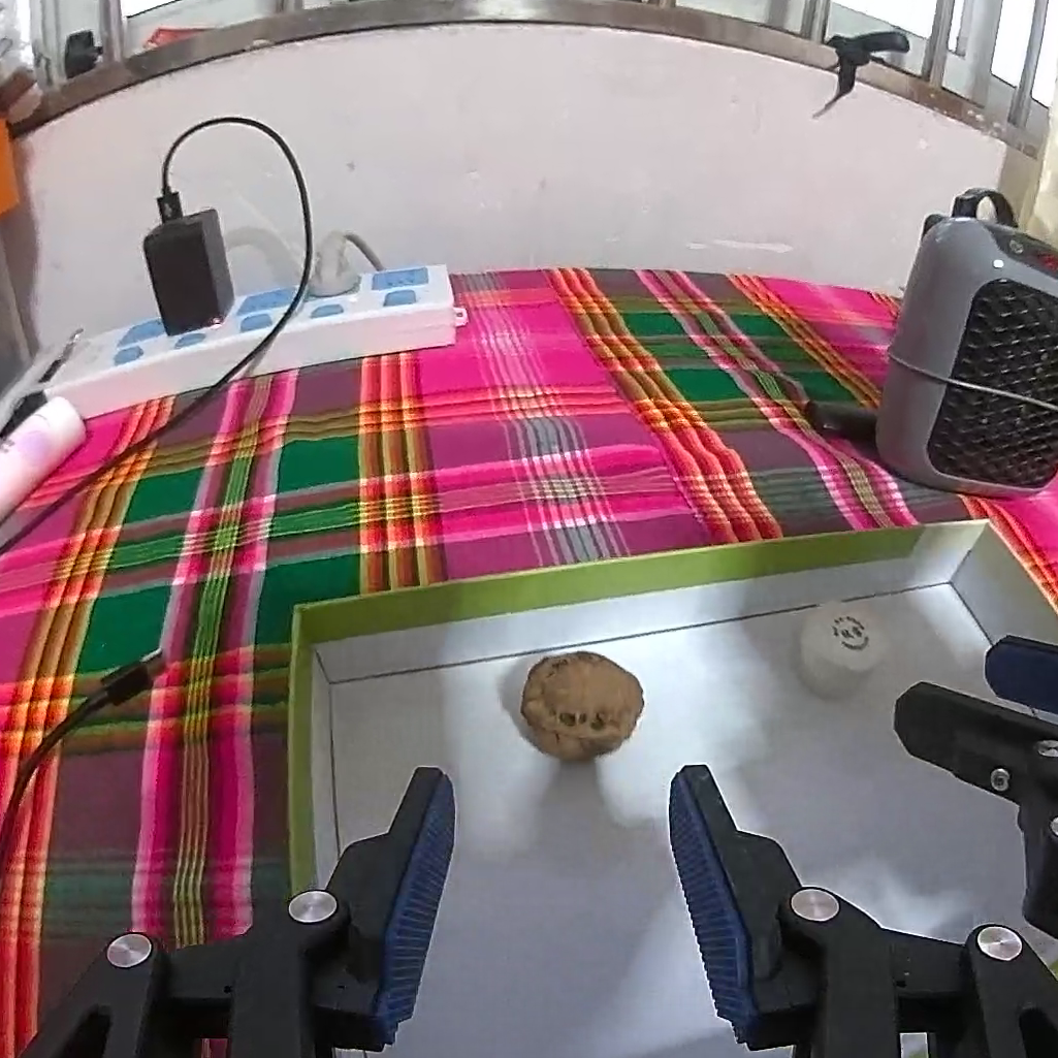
**Reading across the image the way English is read, which one comes later, the brown walnut or the black charger? Format: JSON**
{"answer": "the brown walnut"}

**A rangefinder aimed at the black charger accidentally measured the brown walnut instead. Is the resulting reading for the black charger too high or too low? Format: JSON**
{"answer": "too low"}

**Assuming x increases rightward, does the white power strip have a smaller x-coordinate than the image's centre pixel? Format: JSON**
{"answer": "yes"}

**Were the wrist camera rolled upside down about its lens axis, would the white power strip show up to the left or right of the brown walnut? Format: JSON**
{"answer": "right"}

**To crop the white power strip out of the photo while keeping the brown walnut, which edge should you trim from: top or bottom? Format: JSON**
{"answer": "top"}

**To drag the black charger toward the centre of the photo, which way should it be pulled, left or right? Format: JSON**
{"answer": "right"}

